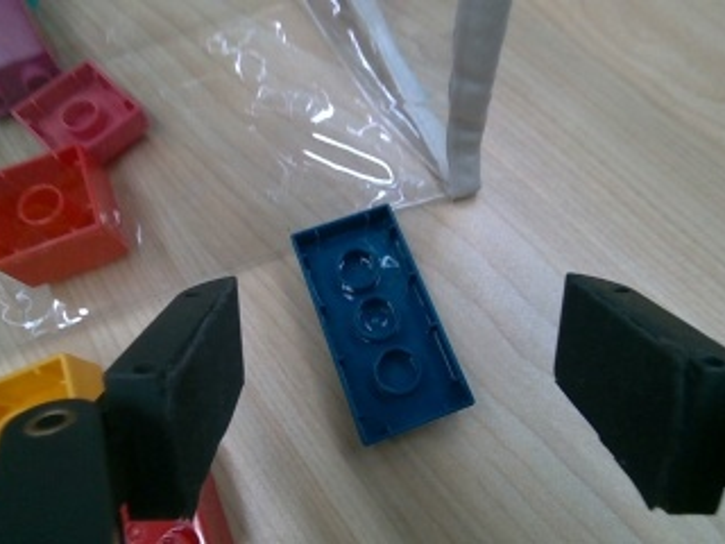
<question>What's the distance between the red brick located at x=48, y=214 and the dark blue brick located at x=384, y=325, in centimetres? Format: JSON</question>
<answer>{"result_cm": 10.8}</answer>
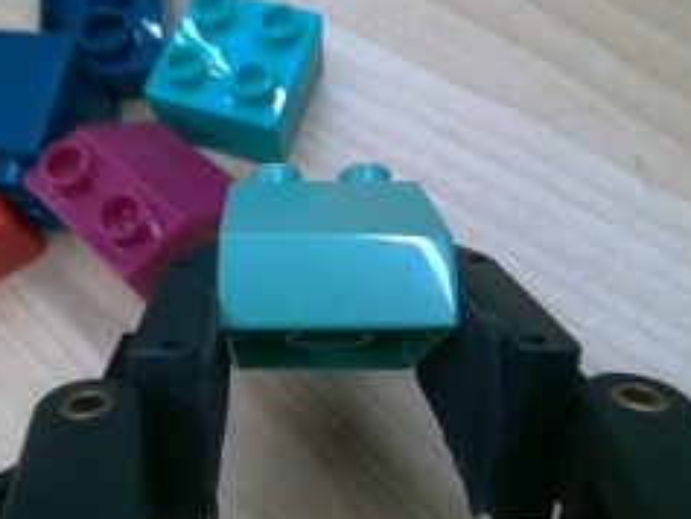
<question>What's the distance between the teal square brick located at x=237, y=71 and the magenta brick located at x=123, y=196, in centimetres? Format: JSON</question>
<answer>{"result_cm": 3.9}</answer>
